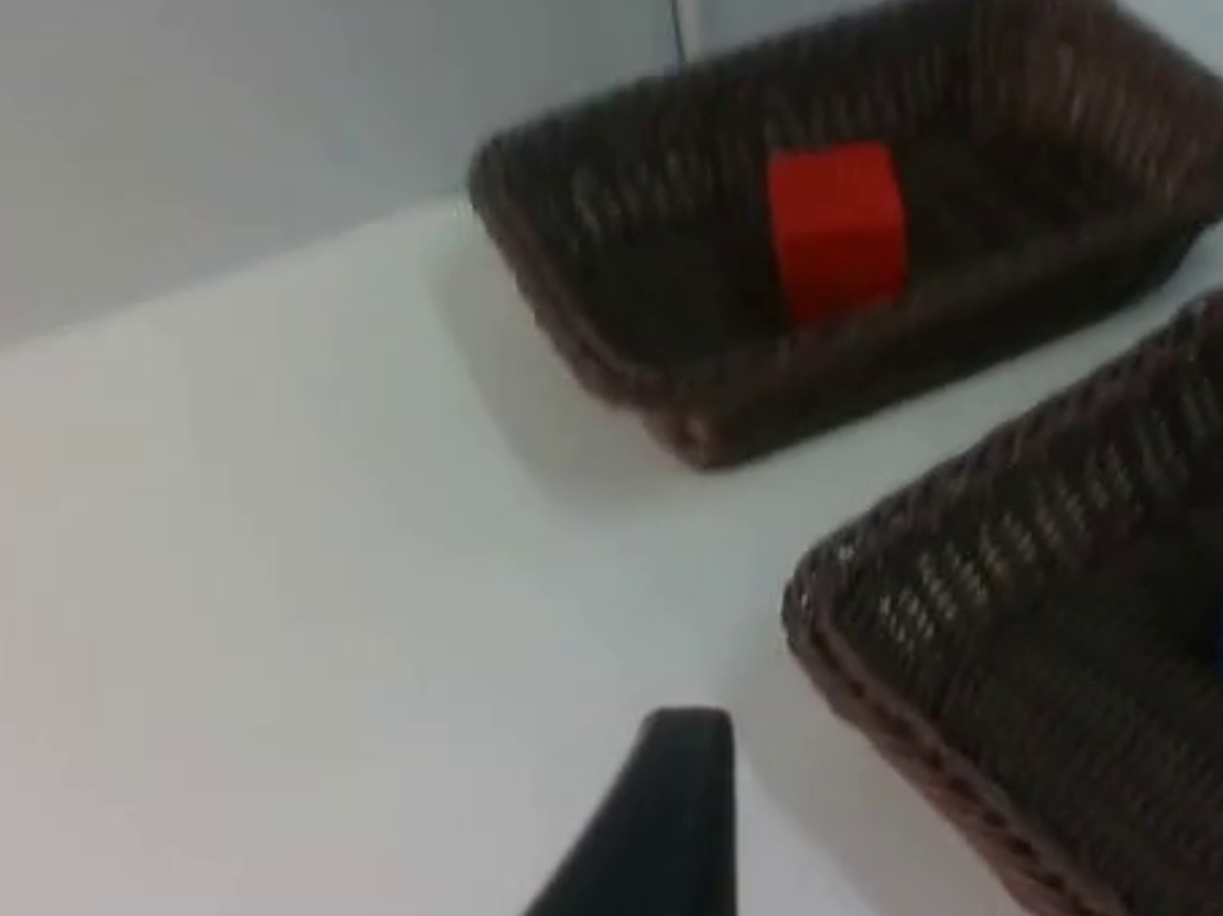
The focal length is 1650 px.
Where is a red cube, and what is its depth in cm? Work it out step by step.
Location: (838, 212)
Opposite edges: (777, 241), (905, 222)
Apparent span = √((905 - 777)² + (241 - 222)²) = 129 px
True span ≈ 5.0 cm
Distance = focal length × true span / apparent span = 1650 × 5.0 / 129 = 64.0 cm
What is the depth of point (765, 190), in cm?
73.8
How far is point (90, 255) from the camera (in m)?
0.722
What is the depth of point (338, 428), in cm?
67.6
